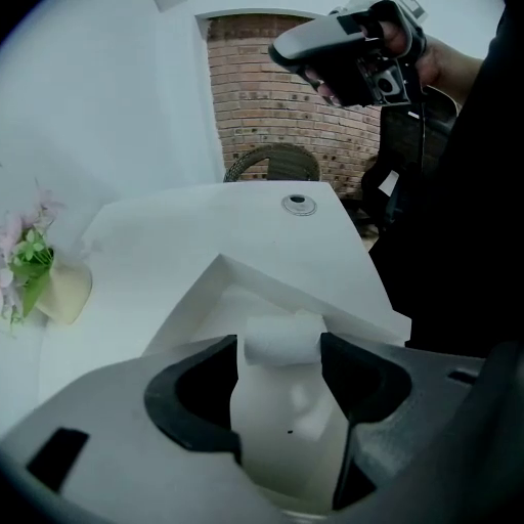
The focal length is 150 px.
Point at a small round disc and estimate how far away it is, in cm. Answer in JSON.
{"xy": [301, 206], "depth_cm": 27.9}
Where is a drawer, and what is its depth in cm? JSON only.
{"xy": [259, 275], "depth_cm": 12.8}
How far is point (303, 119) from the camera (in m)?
0.820
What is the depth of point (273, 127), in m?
0.855
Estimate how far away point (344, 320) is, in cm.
11.2
